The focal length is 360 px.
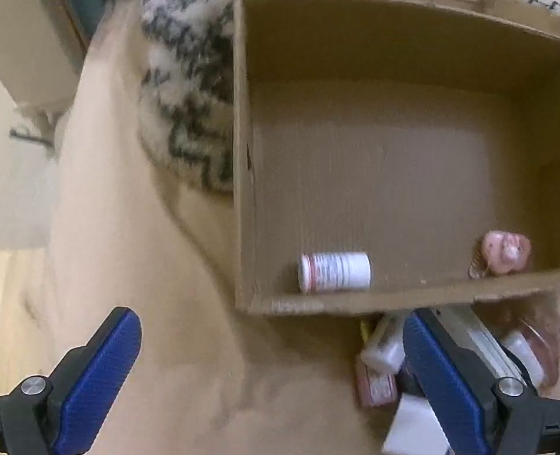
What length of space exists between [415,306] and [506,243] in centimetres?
15.0

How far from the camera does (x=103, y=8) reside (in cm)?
42.9

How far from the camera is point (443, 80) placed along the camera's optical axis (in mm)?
282

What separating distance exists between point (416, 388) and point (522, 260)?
0.475ft

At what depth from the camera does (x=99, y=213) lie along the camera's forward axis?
0.285 metres

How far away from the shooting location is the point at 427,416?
0.191m

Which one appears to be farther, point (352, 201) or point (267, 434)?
point (352, 201)

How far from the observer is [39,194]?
0.831 metres

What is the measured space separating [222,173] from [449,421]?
23.9cm

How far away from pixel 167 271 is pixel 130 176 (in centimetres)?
9.9

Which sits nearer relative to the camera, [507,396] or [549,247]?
[507,396]

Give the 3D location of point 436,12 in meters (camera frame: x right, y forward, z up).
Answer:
(0.106, 0.194, 0.142)

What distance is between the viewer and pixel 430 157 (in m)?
0.286

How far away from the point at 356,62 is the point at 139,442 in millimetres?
327

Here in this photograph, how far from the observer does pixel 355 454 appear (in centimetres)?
20.8

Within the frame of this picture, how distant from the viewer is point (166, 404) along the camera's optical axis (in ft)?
0.720

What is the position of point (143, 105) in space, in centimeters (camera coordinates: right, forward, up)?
(-12.3, 29.8, 10.9)

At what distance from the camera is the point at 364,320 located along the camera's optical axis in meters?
0.249

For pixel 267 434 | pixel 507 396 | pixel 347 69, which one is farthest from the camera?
pixel 347 69

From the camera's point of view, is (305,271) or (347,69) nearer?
(305,271)

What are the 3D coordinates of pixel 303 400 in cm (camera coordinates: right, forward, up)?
(1.6, 22.5, -11.7)

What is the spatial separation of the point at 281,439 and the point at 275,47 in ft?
0.898

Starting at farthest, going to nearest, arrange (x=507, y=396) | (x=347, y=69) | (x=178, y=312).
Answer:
(x=347, y=69)
(x=178, y=312)
(x=507, y=396)
